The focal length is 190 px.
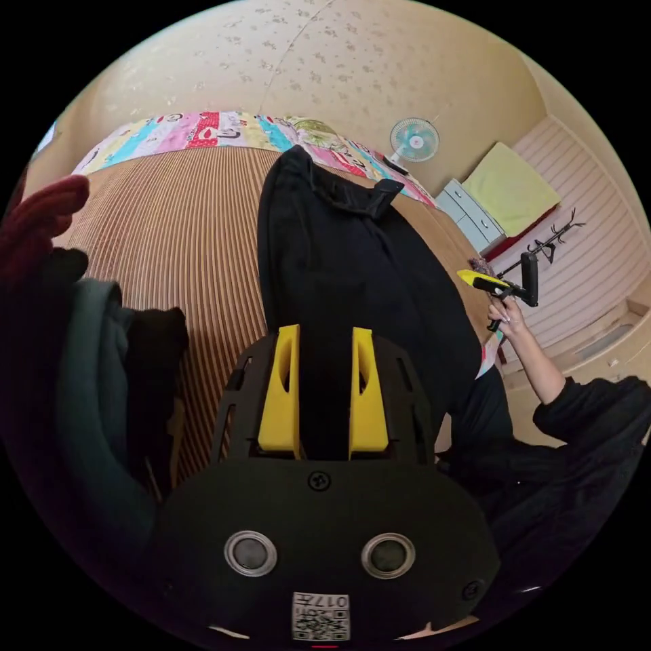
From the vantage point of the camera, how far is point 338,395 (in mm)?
271

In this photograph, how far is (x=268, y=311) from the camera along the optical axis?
0.268 m

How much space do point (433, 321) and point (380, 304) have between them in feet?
0.605

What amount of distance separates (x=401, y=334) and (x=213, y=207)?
18.92 inches

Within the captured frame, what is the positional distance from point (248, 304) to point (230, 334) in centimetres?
5.6

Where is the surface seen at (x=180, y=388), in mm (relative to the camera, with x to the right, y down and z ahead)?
(-188, 71, 192)

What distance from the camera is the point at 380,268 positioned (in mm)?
401

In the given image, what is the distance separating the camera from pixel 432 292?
49.4cm

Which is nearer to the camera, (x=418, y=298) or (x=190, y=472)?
(x=190, y=472)

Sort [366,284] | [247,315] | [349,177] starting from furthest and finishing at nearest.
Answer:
[349,177] > [366,284] > [247,315]

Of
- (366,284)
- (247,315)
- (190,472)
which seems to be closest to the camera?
(190,472)

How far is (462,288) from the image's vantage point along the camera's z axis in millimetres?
696

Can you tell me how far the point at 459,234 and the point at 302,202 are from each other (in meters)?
1.286

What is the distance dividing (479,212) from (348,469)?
285.3 cm

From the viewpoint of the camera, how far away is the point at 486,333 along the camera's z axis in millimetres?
656

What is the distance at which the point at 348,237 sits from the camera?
41.0 cm

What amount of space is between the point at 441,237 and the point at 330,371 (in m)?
1.028

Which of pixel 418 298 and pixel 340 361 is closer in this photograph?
pixel 340 361

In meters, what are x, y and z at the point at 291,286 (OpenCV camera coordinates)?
(-0.062, -0.077, 0.312)

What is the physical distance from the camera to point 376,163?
106.1 centimetres

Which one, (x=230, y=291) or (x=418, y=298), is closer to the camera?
(x=230, y=291)

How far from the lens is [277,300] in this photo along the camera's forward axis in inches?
11.29

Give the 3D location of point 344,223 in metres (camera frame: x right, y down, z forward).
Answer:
(0.038, -0.269, 0.428)
